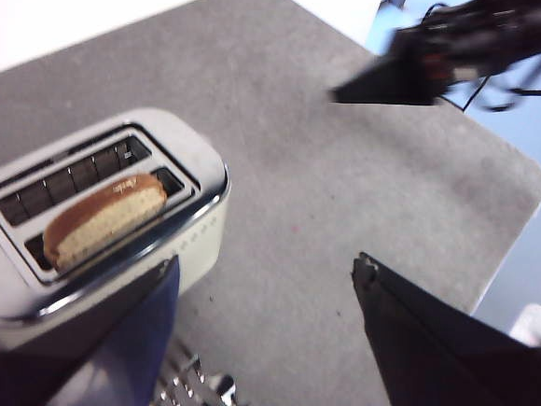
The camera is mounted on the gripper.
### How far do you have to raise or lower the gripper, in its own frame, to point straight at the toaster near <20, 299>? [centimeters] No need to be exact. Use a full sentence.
For the arm to point straight at the toaster near <20, 299>, its up/down shift in the gripper's frame is 13 centimeters down.

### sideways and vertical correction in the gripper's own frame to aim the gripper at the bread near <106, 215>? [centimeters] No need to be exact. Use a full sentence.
In the gripper's frame, pointing the fingers straight at the bread near <106, 215> calls for a shift of 13 centimeters to the left and 7 centimeters down.

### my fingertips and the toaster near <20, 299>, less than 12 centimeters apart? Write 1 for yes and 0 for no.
0

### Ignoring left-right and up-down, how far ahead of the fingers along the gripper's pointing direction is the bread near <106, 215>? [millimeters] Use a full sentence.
In the pointing direction, the distance still to close between the jaws and the bread near <106, 215> is 193 millimeters.

